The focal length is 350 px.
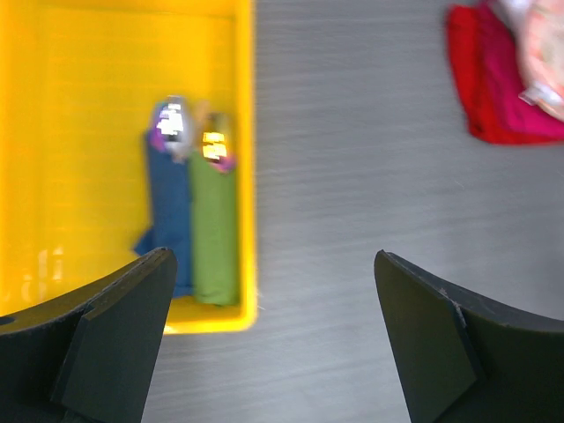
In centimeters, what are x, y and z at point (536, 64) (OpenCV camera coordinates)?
(29.7, -17.4, 40.1)

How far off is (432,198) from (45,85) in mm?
477

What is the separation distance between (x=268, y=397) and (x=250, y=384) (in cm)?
2.6

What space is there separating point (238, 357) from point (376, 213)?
24.2cm

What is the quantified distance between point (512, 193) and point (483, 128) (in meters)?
0.10

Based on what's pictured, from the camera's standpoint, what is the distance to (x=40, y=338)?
0.06 meters

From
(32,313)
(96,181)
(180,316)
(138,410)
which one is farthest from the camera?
(96,181)

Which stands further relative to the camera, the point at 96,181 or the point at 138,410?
the point at 96,181

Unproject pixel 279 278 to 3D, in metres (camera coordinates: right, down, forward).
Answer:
(-0.004, 0.077, 0.415)

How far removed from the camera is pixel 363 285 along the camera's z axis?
42.9 cm

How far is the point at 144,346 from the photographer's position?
0.11 meters

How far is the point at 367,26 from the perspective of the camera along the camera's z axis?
0.44 m

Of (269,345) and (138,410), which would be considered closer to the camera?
(138,410)

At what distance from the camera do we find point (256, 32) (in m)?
0.42

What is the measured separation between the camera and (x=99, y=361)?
0.279 ft

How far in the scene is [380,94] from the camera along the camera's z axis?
0.44 meters

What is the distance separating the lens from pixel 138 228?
39.2 centimetres
